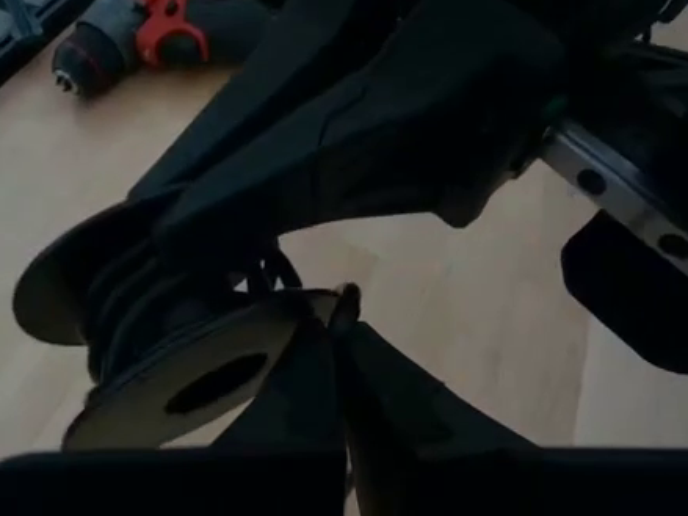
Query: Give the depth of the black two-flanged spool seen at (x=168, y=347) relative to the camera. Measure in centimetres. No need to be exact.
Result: Maybe 9 cm.
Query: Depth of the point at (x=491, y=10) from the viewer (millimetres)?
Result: Around 100 mm.
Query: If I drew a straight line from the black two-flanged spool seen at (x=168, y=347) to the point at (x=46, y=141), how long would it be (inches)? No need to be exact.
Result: Estimated: 14 in.
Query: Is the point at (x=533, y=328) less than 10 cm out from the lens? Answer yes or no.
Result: No.
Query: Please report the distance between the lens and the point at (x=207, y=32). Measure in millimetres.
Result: Approximately 389 mm.
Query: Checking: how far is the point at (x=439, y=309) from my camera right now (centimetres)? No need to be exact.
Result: Looks like 31 cm.
